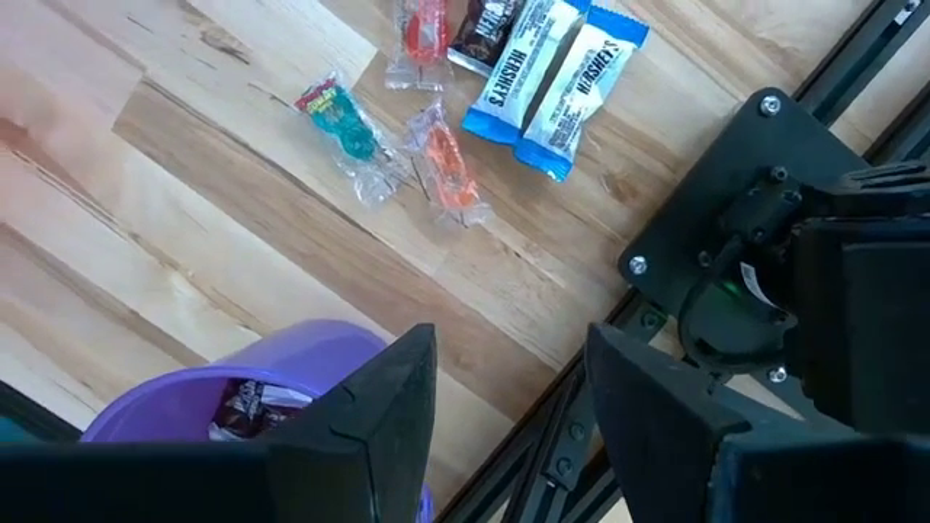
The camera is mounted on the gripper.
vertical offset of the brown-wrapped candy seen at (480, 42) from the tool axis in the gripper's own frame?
Go 3.0 in up.
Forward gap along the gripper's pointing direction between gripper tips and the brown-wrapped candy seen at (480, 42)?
Around 7.2 in to go.
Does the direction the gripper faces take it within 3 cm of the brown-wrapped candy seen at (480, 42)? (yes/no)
No
